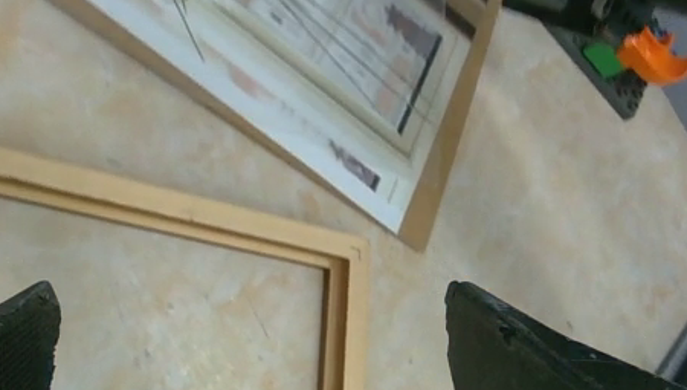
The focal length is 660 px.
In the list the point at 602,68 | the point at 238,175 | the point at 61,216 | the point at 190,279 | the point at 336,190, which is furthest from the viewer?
the point at 602,68

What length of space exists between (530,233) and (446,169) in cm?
9.2

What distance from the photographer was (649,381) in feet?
0.317

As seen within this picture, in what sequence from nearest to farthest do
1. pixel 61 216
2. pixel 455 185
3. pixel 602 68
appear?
1. pixel 61 216
2. pixel 455 185
3. pixel 602 68

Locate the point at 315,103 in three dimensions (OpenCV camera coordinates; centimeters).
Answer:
(-2.0, -5.9, 43.3)

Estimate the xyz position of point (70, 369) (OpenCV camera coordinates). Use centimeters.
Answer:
(-13.4, 8.6, 30.7)

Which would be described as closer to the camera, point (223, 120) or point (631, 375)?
point (631, 375)

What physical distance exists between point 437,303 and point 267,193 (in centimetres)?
14.3

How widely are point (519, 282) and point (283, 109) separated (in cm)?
22.3

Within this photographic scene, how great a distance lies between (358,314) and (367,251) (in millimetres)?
39

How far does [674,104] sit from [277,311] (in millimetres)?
548

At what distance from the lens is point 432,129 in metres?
0.491

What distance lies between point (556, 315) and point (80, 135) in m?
0.370

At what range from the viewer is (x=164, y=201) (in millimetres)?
342

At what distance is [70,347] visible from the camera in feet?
1.017

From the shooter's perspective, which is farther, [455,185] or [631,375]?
[455,185]

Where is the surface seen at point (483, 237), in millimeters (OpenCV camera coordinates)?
(99, 31, 496)

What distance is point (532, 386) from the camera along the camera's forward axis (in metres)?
0.108

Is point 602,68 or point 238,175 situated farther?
point 602,68

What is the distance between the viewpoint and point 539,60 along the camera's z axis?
0.588 m

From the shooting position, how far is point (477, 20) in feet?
1.811

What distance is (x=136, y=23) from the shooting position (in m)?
0.372

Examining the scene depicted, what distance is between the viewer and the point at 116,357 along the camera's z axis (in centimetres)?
32.2
